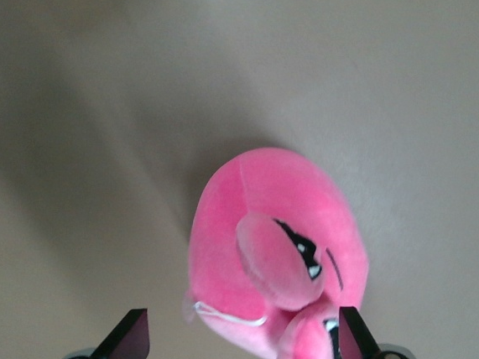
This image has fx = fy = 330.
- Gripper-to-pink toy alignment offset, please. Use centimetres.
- 1.7 centimetres right, then 2.7 centimetres up
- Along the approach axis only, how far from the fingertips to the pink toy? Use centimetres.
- 0.7 centimetres
